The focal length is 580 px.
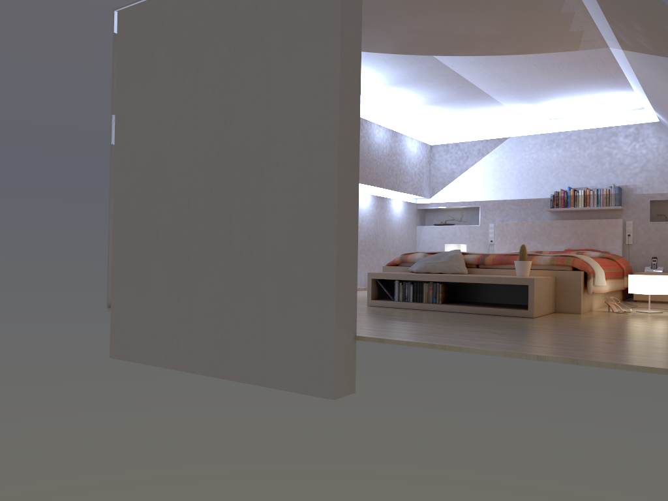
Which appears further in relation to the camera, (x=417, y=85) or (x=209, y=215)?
(x=417, y=85)

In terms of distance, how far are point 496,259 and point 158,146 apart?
10.3 ft

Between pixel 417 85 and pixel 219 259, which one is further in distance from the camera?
pixel 417 85

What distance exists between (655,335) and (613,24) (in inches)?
88.5

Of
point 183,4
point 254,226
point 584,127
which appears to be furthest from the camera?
point 584,127

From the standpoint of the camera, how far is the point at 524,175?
8.14 m

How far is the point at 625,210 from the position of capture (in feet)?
24.3

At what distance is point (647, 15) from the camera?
3223 millimetres

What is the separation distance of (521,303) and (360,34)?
2.84 meters

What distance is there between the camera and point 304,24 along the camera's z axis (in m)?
3.27

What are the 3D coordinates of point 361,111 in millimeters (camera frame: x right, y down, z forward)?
(350, -1748, 7293)

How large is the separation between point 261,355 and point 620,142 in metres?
6.12

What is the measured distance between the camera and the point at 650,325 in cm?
404

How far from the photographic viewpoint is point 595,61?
5608 mm

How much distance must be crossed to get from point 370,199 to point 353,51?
15.5ft

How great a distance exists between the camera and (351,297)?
3.24 m

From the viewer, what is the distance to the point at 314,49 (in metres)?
3.22

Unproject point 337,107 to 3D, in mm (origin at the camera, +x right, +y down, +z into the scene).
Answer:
(19, -771, 3127)

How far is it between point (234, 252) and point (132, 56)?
1746 millimetres

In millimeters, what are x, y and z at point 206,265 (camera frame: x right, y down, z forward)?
(-812, 93, 3681)

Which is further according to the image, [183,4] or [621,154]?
[621,154]

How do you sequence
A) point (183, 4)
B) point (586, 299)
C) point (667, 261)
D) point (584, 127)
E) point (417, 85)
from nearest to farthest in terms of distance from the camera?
point (183, 4) < point (586, 299) < point (417, 85) < point (667, 261) < point (584, 127)

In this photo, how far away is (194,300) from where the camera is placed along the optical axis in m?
3.74
